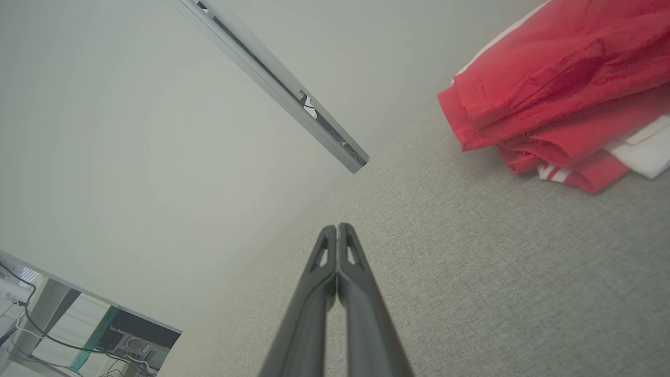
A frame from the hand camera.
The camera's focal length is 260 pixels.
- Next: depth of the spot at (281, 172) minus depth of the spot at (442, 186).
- In this image, the spot at (281, 172) is behind the spot at (442, 186) by roughly 18.4 in.
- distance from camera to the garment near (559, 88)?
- The depth of the garment near (559, 88) is 6.6 in.
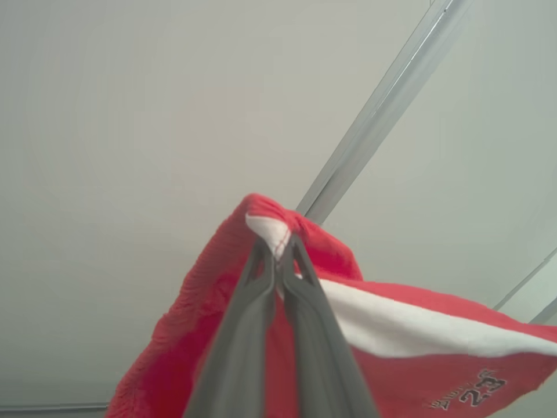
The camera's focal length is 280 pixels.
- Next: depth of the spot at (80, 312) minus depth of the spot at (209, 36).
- In this image, the spot at (80, 312) is behind the spot at (209, 36) by roughly 4.3 in.
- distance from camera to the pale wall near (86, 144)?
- The depth of the pale wall near (86, 144) is 12.5 in.
